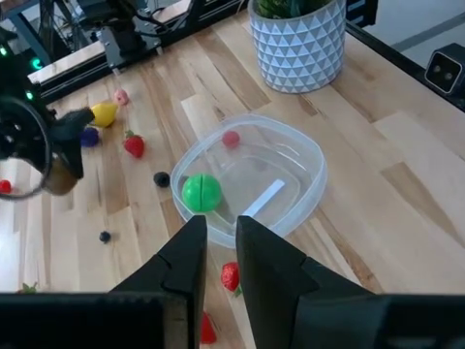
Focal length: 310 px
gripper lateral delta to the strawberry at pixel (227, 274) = 2.0 centimetres to the right
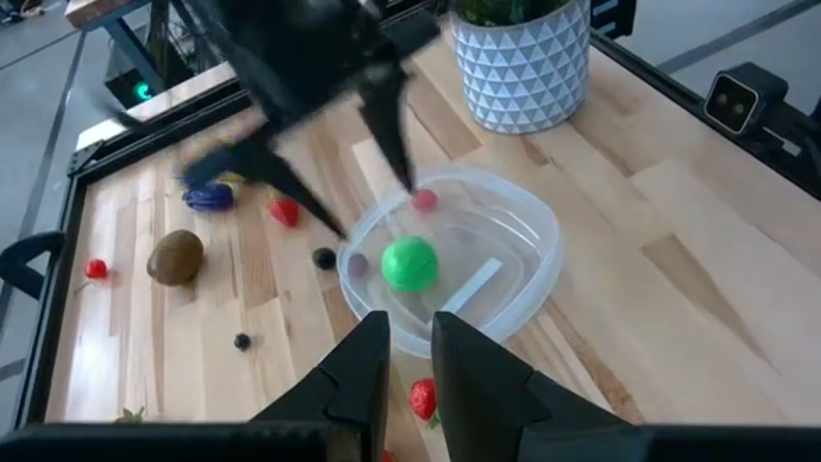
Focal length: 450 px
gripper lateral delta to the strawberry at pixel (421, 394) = 2.2 centimetres to the right
